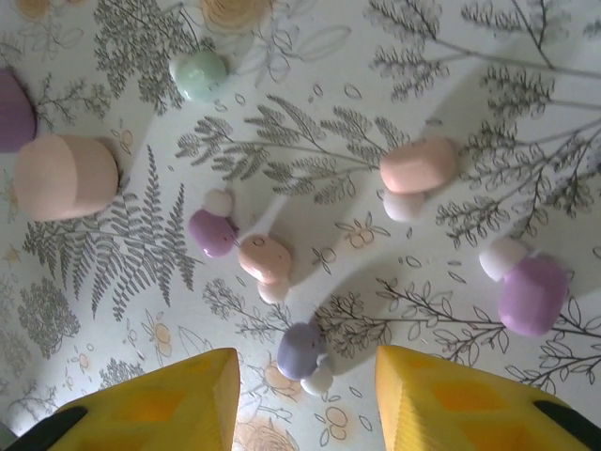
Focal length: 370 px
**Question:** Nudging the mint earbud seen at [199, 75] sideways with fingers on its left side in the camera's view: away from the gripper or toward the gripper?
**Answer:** toward the gripper

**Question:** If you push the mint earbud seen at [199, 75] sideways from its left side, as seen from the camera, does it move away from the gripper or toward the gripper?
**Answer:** toward the gripper

